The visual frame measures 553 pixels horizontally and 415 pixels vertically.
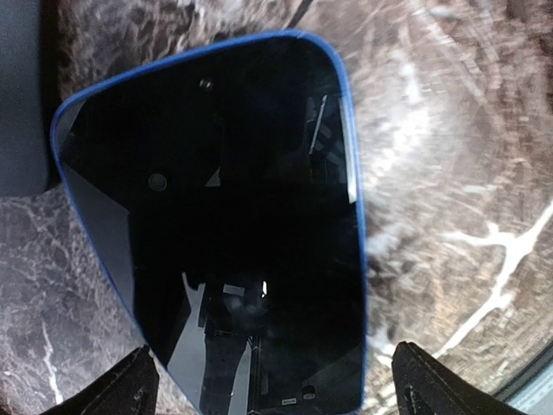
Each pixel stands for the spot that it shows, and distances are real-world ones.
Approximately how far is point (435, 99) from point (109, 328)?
130mm

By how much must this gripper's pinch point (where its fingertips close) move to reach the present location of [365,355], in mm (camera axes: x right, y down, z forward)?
(35, 3, 8)

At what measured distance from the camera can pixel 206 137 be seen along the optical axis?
0.065 meters

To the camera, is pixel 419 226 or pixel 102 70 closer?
pixel 102 70

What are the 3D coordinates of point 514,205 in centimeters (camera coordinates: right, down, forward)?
(8.7, -0.1, 8.0)

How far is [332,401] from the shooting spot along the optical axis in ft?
0.353

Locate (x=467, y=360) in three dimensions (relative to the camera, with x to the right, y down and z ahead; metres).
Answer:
(0.099, 0.076, 0.112)

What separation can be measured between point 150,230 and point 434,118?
82 millimetres

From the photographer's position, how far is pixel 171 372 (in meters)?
0.098

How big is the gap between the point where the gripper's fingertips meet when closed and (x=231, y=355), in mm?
16

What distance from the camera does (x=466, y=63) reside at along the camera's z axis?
0.063 meters

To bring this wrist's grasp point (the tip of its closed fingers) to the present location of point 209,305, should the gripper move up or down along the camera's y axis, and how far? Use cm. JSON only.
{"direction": "up", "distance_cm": 2.5}

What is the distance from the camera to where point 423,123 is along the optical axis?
0.228 ft

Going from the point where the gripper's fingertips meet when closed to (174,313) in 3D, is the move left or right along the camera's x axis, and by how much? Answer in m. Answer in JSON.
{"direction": "left", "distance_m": 0.032}

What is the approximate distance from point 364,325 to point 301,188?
0.183ft

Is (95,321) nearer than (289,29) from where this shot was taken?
No

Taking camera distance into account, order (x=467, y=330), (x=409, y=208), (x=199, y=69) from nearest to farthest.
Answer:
1. (x=199, y=69)
2. (x=409, y=208)
3. (x=467, y=330)

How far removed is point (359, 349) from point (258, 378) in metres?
0.039

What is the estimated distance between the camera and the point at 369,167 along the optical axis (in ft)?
0.242

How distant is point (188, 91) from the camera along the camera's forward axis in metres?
0.060

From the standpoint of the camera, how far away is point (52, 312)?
3.57 inches

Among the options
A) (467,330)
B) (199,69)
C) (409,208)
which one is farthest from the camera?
(467,330)

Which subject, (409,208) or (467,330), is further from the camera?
(467,330)

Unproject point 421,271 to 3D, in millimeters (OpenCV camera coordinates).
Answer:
(50, 21, 88)

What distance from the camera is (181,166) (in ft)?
0.222

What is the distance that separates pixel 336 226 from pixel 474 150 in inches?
1.92

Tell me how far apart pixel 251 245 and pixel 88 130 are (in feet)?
0.169
